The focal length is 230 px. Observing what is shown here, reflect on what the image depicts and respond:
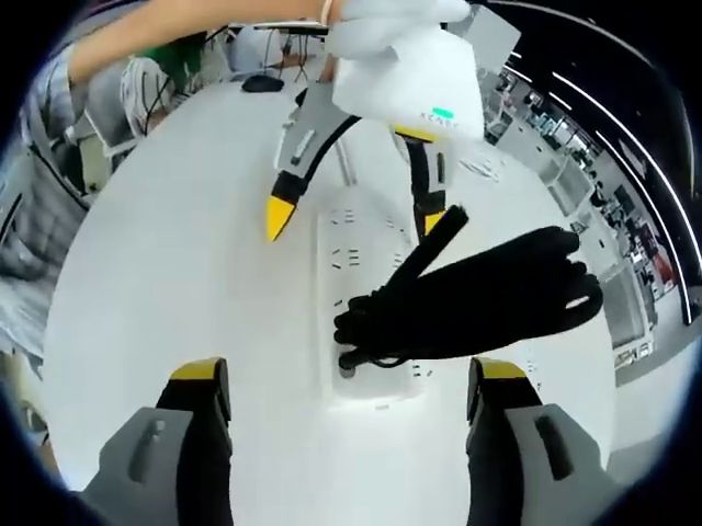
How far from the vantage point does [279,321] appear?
0.585 feet

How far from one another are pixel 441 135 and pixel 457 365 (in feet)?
0.67

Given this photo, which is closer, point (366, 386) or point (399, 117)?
point (399, 117)

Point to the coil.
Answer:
(483, 297)

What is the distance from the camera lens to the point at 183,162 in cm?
24.0

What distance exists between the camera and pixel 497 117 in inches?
77.58

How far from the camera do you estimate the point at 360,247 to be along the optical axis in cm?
20.0

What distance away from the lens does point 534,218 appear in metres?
0.41

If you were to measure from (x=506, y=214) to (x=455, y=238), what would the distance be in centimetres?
18.9

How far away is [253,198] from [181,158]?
6.16 inches

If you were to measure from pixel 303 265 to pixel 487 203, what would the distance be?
0.35m

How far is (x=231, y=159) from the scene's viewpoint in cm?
26.0

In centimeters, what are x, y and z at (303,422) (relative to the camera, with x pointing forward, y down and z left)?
(14.2, 12.1, 3.5)

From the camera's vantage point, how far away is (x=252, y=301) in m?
0.18

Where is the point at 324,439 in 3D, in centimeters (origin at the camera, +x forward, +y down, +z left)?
(13.8, 13.5, 1.9)

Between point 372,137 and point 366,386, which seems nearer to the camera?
point 366,386

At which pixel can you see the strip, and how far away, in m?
(357, 263), 0.191 m

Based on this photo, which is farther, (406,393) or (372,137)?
(372,137)

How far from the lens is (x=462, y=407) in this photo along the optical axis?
0.17 metres
